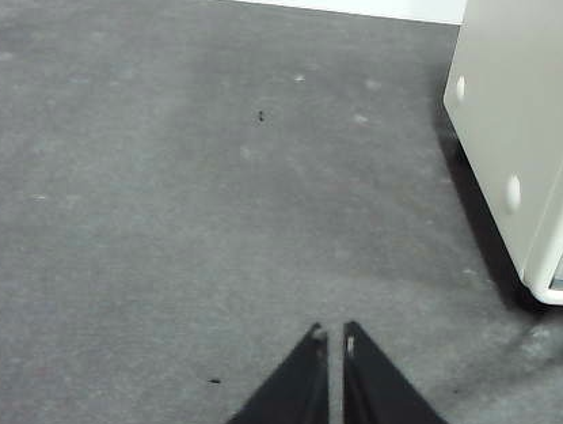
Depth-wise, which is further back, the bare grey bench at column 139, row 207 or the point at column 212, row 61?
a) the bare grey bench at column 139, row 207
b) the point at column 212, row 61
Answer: b
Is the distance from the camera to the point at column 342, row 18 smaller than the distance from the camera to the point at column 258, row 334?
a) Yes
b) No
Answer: b
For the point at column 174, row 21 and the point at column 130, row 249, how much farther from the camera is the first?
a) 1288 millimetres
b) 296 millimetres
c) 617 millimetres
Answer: b
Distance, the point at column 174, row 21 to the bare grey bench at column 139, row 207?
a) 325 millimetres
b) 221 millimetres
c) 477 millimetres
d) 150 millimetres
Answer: a
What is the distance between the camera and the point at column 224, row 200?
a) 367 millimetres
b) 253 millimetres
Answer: a
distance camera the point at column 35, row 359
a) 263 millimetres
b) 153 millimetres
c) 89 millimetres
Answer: a
